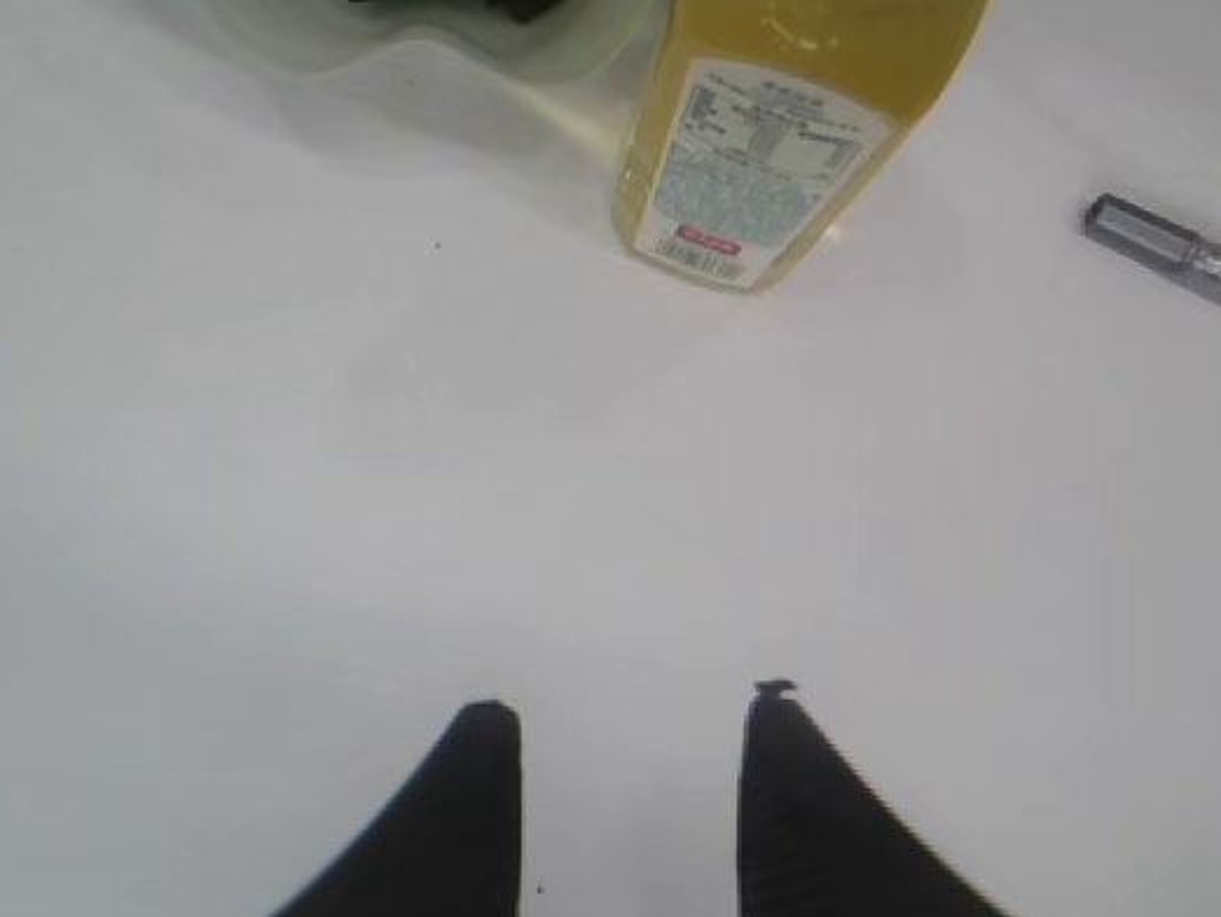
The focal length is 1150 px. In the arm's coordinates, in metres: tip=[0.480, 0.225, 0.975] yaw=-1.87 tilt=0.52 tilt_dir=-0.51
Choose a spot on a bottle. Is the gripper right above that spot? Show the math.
Bottle: at (796, 99)
Spot straight below the gripper: (531, 692)
Error right in the image: about 0.043 m
Error up in the image: about 0.121 m
Image right, in the arm's axes = (cos(yaw), sin(yaw)) = (cos(-1.87), sin(-1.87)) = (-0.295, -0.956)
Image up, in the arm's axes = (-sin(yaw), cos(yaw)) = (0.956, -0.295)
Move = error right * image right + error up * image up = 0.043 * (-0.295, -0.956) + 0.121 * (0.956, -0.295) = (0.103, -0.077) m
Goal = tip + move = (0.480, 0.225) + (0.103, -0.077) = (0.583, 0.148) m
Distance to move = sqrt(0.103^2 + (-0.077)^2) = 0.129 m
Lined up (within 0.02 m)? 0.129 >= 0.02, so no
